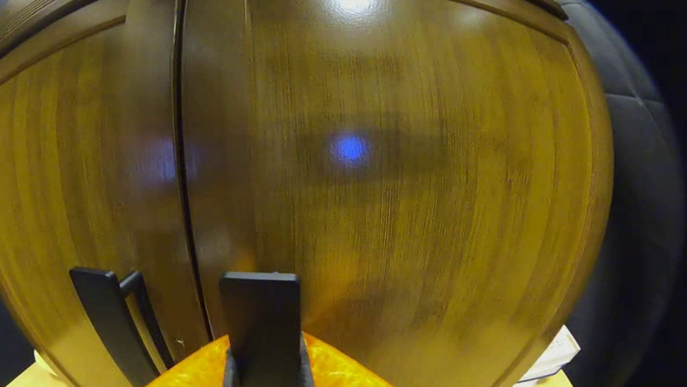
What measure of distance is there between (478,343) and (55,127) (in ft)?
1.05

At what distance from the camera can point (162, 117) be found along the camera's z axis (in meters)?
0.11

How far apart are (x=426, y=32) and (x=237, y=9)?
0.09m

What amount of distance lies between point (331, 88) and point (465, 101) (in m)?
0.07

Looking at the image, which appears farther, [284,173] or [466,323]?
[466,323]

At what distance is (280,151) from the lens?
0.387 ft

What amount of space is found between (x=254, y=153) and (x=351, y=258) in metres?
0.07

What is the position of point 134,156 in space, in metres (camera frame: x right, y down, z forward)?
(-0.100, -0.024, 0.107)

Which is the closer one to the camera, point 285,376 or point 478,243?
point 285,376

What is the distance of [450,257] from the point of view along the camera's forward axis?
14.0 cm

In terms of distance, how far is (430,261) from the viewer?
0.450ft

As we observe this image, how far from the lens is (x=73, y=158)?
0.10 meters

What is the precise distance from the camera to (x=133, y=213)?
111 mm

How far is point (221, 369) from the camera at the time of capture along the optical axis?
8.5cm

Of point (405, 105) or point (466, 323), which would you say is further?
point (466, 323)

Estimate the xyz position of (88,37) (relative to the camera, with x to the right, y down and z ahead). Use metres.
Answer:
(-0.128, -0.109, 0.080)

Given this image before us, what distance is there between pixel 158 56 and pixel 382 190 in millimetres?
129

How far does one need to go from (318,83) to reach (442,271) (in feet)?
0.41

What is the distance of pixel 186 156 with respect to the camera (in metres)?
0.11

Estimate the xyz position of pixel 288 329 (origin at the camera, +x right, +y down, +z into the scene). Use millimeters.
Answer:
(-19, 61, 97)

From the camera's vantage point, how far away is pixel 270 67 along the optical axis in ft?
0.36
